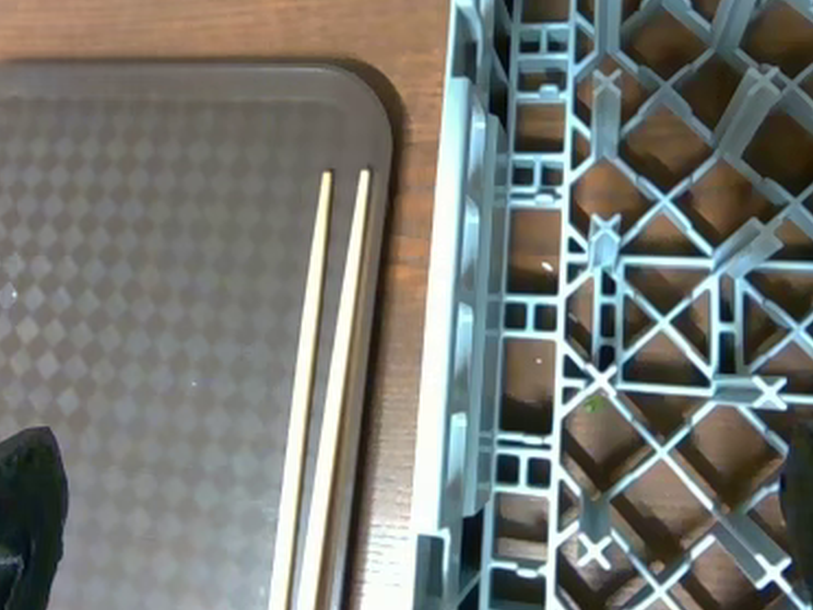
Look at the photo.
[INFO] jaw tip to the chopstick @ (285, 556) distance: 27.6 cm
